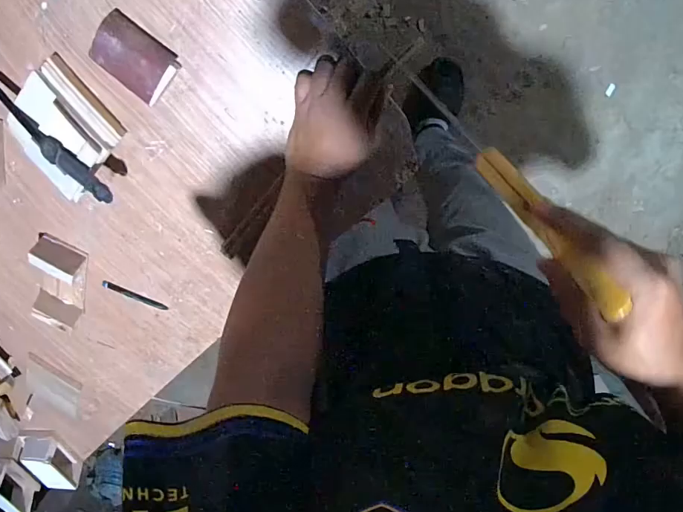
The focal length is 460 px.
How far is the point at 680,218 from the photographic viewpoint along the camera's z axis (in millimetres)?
1438

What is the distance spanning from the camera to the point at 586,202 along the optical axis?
139.0cm

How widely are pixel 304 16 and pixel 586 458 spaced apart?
0.457m

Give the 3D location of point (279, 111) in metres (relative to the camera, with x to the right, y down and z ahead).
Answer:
(-0.073, -0.154, 0.482)

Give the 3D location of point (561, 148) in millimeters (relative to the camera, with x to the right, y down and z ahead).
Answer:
(678, -335, 1278)

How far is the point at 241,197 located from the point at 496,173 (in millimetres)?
336

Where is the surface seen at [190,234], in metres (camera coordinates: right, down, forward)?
(-0.194, -0.024, 0.559)

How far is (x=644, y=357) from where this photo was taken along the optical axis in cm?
22.6

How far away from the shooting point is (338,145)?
1.444ft

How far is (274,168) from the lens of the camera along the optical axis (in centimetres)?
51.9

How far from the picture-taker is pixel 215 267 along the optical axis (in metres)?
0.588

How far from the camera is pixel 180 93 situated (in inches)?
18.53

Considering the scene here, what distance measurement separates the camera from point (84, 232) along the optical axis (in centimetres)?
55.3

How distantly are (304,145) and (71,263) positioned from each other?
39.6cm

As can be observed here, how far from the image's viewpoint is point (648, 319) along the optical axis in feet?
0.715

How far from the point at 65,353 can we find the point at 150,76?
1.663 feet
